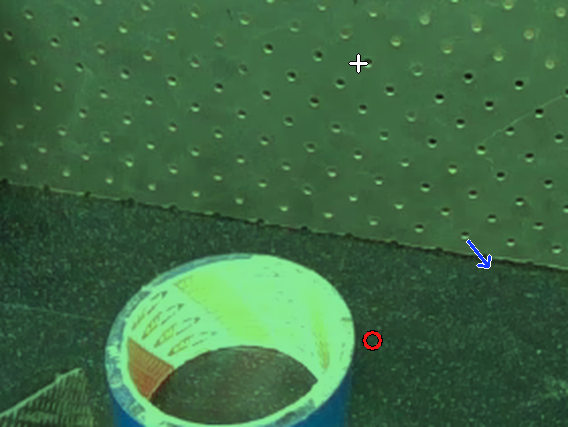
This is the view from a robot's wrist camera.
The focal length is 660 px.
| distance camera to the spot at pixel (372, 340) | 315 mm |
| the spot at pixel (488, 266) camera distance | 358 mm |
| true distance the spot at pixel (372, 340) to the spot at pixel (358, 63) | 137 mm |
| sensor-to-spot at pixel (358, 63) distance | 332 mm |
